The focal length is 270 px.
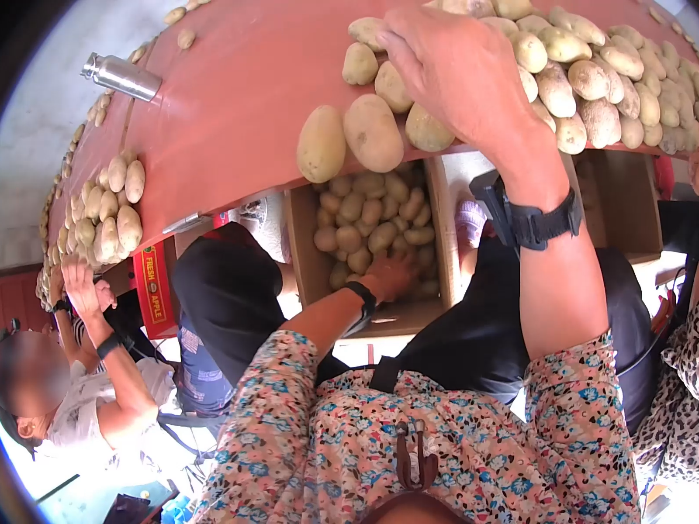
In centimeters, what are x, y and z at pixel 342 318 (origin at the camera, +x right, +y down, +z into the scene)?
(-1.0, 7.9, 37.5)

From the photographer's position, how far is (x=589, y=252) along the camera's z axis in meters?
0.14

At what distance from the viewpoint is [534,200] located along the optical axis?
5.60 inches

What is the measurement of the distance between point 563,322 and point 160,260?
1044mm

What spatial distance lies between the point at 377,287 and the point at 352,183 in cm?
24.4

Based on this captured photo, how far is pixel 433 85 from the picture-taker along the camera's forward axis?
0.13 meters

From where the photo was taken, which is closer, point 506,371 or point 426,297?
point 506,371

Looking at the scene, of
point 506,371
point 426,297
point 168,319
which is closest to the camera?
point 506,371

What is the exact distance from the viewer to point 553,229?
0.471 feet

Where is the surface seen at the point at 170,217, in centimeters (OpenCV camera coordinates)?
(-33.0, -8.5, 41.1)

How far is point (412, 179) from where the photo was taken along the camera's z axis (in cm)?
55.7

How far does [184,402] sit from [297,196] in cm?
56.7

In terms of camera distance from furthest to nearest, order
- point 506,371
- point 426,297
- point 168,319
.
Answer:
point 168,319
point 426,297
point 506,371

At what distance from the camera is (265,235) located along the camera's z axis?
2.616 ft

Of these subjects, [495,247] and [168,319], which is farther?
[168,319]

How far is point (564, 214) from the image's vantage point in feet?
0.45

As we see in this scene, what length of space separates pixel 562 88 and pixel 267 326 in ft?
1.68

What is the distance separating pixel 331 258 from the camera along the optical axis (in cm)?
65.3

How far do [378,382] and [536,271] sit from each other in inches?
9.34

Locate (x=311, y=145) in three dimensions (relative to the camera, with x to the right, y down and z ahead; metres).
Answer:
(-0.043, -0.126, 0.270)

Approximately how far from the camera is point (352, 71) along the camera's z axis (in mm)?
282

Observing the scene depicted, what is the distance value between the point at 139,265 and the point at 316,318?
28.51 inches
